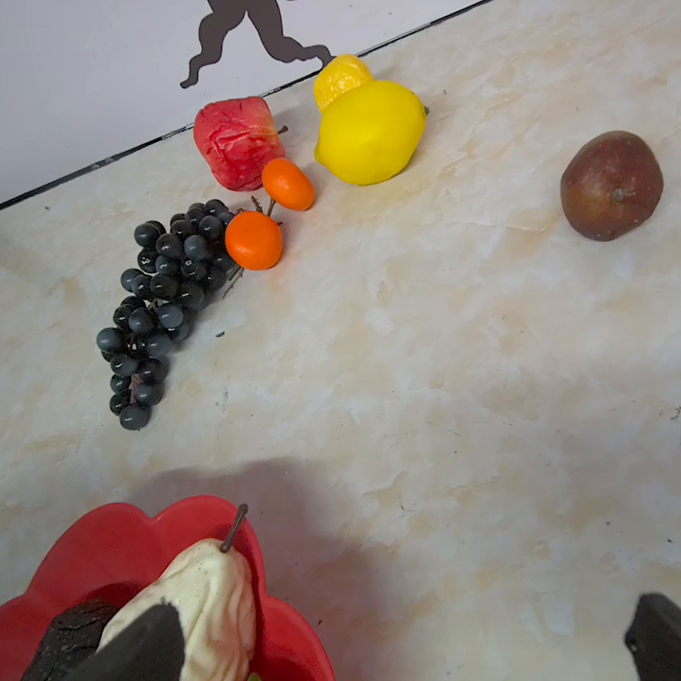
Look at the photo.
Query: which one's actually smaller, the dark fruit @ <611, 185> or the lemon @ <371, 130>?
a) the dark fruit
b) the lemon
Result: a) the dark fruit
Query: Camera directions only: what left/right, up/down and forward/back move takes the bowl @ <116, 549> to the dark fruit @ <611, 185>?
a) 27 centimetres to the left, then 19 centimetres down, then 2 centimetres back
b) 27 centimetres to the left, then 19 centimetres up, then 2 centimetres back
c) 27 centimetres to the right, then 19 centimetres up, then 2 centimetres back
d) 27 centimetres to the right, then 19 centimetres down, then 2 centimetres back
Result: c) 27 centimetres to the right, then 19 centimetres up, then 2 centimetres back
Query: Toward the bowl @ <116, 549>: must the lemon shift left or right in the frame?
a) left
b) right
Result: a) left
Query: Pick down or up: on screen, which way is the lemon from the bowl @ <116, 549>?
a) up
b) down
Result: a) up
